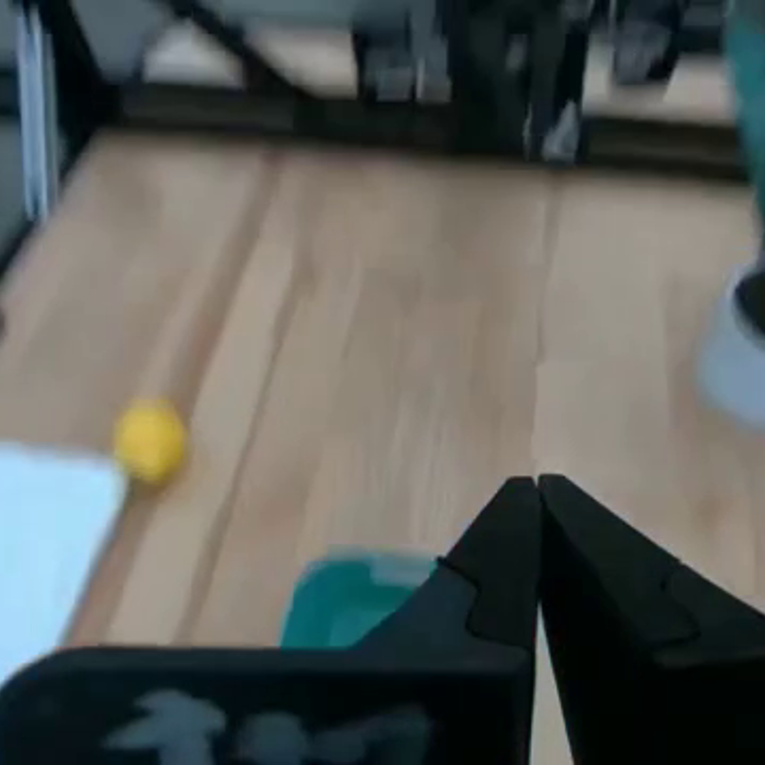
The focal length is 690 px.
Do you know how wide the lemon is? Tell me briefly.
The lemon has a width of 0.046 m.

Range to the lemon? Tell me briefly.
Looking through the camera, the lemon is about 0.422 m away.

